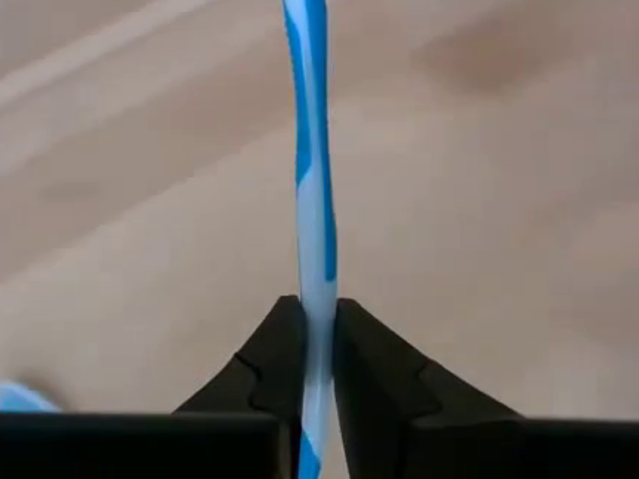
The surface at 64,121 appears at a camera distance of 24 cm.
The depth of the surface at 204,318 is 25 cm.
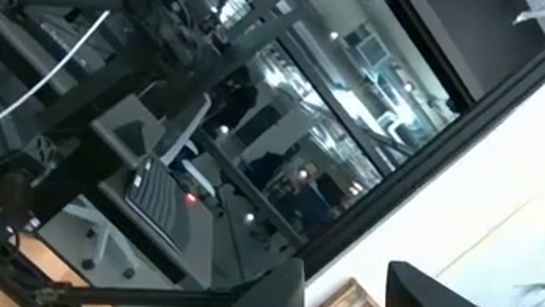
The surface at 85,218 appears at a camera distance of 307 cm.
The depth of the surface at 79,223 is 301 cm.
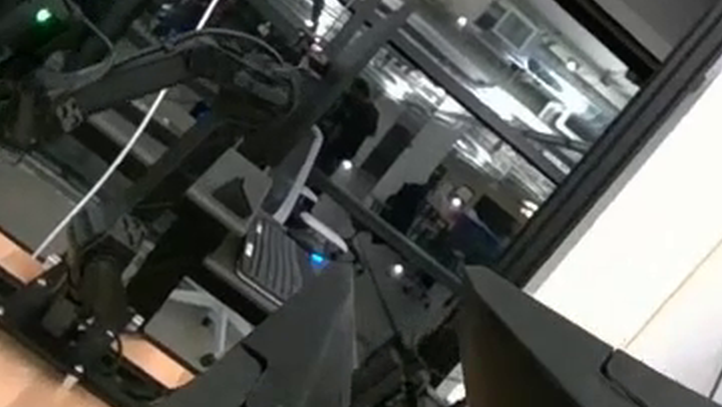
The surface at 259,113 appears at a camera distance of 70 cm.
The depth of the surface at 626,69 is 354 cm.
